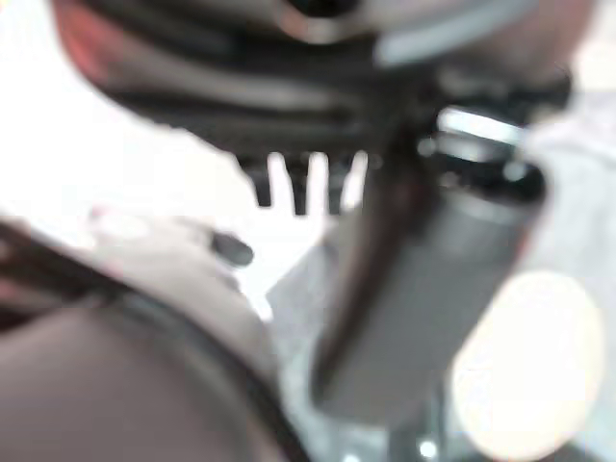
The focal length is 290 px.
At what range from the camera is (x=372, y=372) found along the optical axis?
86mm

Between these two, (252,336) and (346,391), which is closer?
(252,336)

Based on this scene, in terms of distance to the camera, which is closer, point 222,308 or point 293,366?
point 222,308

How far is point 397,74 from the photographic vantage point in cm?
4.3

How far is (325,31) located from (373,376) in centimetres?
8.5

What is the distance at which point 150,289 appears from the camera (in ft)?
0.20

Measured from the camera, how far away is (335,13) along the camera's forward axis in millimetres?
40

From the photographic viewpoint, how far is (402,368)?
0.08 meters

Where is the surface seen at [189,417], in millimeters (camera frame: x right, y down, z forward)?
(-20, 26, 43)

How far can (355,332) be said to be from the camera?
79 millimetres

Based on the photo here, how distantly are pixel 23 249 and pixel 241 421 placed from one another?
0.05 m

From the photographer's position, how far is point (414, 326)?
0.07 m

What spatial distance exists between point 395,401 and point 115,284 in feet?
0.29

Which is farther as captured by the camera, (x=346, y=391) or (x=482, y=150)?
(x=346, y=391)

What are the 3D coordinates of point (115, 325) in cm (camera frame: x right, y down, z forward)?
(-3.5, 1.4, 5.0)

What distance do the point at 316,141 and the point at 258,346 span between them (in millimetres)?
47

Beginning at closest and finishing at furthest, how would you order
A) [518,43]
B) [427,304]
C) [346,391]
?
[518,43] < [427,304] < [346,391]

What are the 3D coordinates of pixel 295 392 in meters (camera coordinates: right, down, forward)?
(-0.020, 0.118, 0.234)

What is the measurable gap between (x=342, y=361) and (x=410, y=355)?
0.02 metres

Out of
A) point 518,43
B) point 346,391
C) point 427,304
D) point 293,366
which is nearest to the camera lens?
point 518,43

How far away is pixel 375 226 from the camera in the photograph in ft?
0.20

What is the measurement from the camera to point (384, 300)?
66mm

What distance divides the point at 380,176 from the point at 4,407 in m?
0.08
